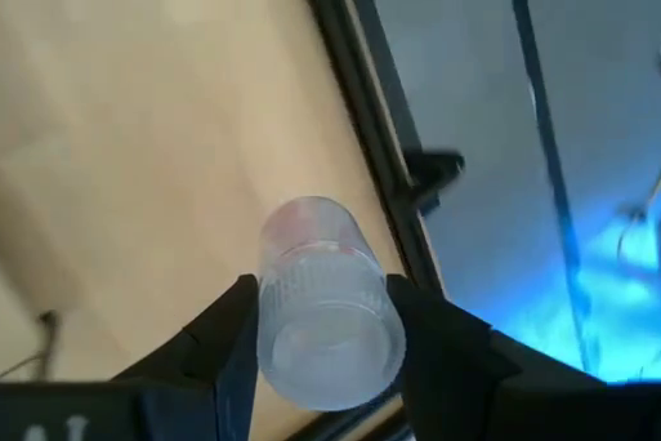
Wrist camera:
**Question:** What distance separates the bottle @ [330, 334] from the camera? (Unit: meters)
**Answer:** 0.084m

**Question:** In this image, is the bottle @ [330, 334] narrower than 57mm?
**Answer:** yes

